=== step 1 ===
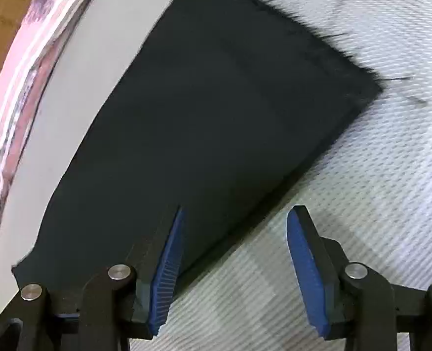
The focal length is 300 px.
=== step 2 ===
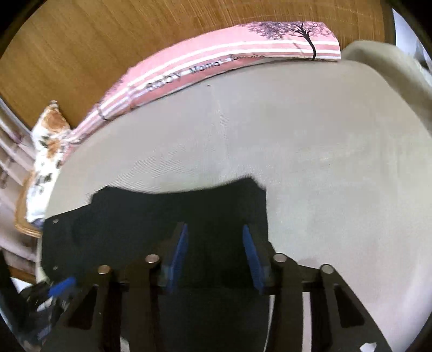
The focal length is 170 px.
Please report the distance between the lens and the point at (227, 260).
about 14.0cm
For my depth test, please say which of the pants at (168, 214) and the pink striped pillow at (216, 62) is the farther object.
the pink striped pillow
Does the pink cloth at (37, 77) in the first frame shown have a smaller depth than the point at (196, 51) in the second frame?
no
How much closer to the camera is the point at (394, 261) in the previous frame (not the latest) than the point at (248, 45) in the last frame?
14.8cm
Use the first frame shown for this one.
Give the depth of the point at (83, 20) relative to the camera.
about 44.0cm
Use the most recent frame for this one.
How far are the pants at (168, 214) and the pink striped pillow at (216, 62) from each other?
about 31.1cm
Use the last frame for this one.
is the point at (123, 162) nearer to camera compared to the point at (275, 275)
no
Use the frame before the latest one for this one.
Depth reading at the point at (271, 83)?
about 15.5cm
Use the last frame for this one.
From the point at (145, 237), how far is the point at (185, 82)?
about 32.7cm
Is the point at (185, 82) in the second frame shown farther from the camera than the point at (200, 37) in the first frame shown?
yes
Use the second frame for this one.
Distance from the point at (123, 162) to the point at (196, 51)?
about 27.8cm
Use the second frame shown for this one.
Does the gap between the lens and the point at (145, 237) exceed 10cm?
yes
